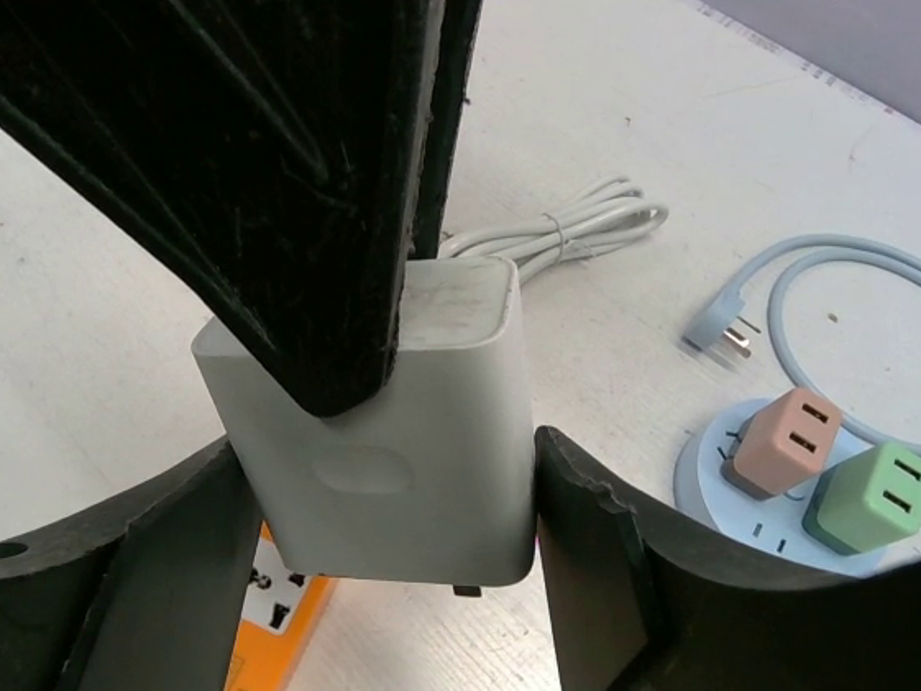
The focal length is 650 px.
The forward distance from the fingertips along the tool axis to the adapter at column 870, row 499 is 0.05 metres.
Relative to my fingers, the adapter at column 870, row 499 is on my right.
